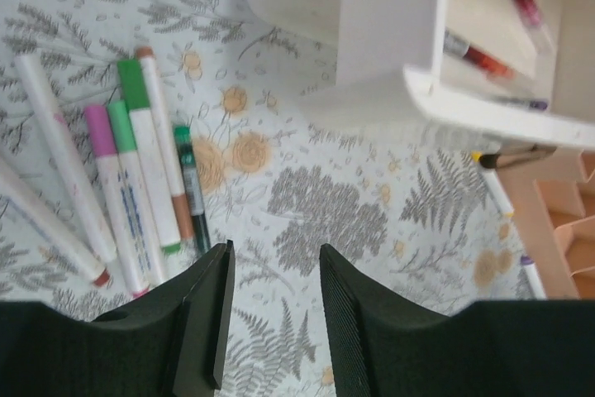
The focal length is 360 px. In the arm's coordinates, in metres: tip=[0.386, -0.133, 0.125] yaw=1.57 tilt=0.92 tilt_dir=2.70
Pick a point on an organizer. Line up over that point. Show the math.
Organizer: at (576, 202)
Going straight down, the gripper lands at: (199, 219)
Gap right in the image ~ 0.408 m
Gap up in the image ~ 0.004 m
Image right, in the arm's axes = (cos(yaw), sin(yaw)) = (cos(1.57), sin(1.57)) = (0.001, 1.000)
Image up, in the arm's axes = (-sin(yaw), cos(yaw)) = (-1.000, 0.001)
Move = gap right * image right + gap up * image up = 0.408 * (0.001, 1.000) + 0.004 * (-1.000, 0.001) = (-0.004, 0.408) m
Target = tip + move = (0.386, -0.133) + (-0.004, 0.408) = (0.382, 0.275) m
Distance to move = sqrt((-0.004)**2 + 0.408**2) = 0.408 m
Lined up already (within 0.02 m)? 0.408 >= 0.02, so no
